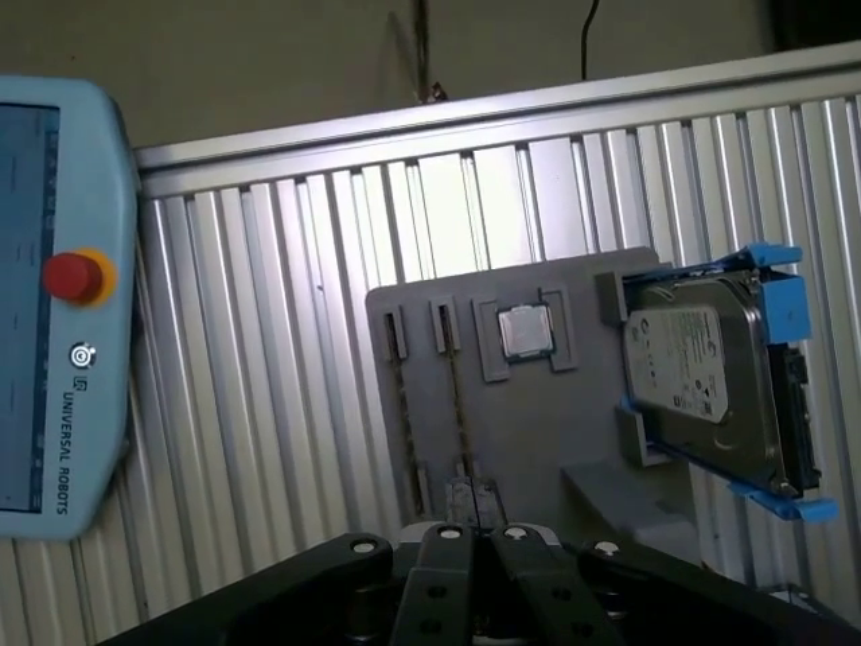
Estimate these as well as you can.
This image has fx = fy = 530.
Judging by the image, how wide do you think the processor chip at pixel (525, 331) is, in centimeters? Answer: 3.5
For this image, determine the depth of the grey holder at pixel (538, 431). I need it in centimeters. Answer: 36.8
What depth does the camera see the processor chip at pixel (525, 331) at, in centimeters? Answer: 35.6
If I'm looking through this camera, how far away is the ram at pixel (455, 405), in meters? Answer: 0.364
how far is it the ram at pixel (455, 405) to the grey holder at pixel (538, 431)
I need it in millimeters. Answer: 61
